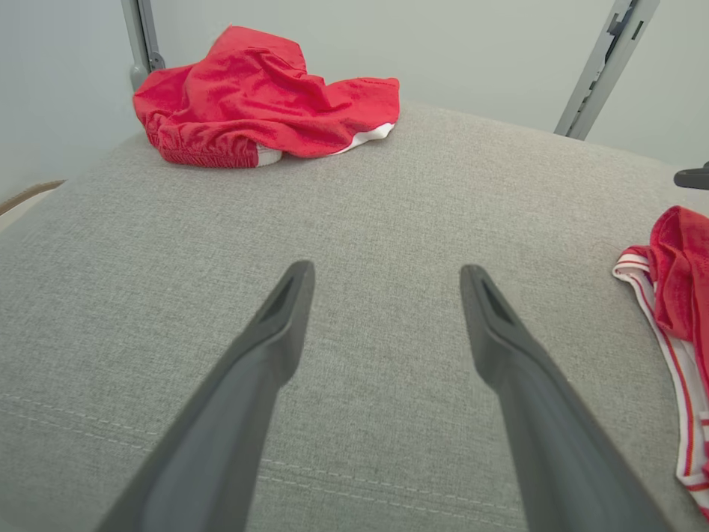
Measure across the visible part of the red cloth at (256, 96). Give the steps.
Actual span ≈ 27.2 cm
Opposite edges: (133, 96), (397, 96)
Span in the image = 397 − 133 = 264 px
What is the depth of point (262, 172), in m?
0.31
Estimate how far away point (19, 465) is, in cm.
17.7
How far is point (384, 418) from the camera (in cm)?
19.3
